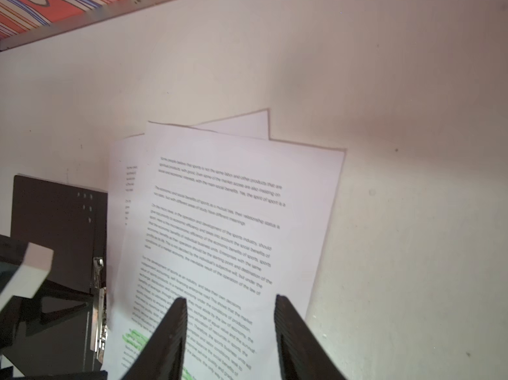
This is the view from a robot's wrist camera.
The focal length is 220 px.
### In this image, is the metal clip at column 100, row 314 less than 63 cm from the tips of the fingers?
Yep.

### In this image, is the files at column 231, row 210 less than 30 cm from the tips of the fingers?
Yep.

